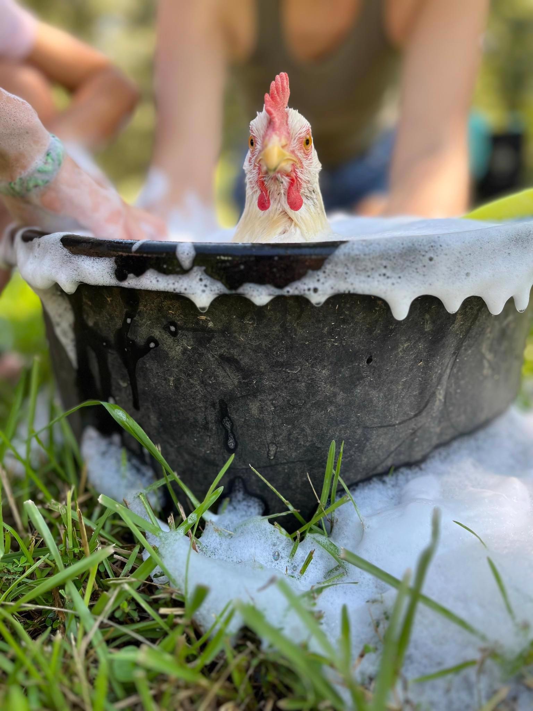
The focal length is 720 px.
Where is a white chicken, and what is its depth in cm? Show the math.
Position in the image: (281, 175)
Edges: (278, 75), (283, 240)
Size in the image = sqrt((283 - 278)**2 + (240 - 75)**2) = 165 px
Actual size ~ 14.0 cm
Depth = focal length * actual size / size in the image = 720 * 14.0 / 165 = 61.1 cm
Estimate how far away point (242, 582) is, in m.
0.51
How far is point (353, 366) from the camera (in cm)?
55.3
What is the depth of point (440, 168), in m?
0.83
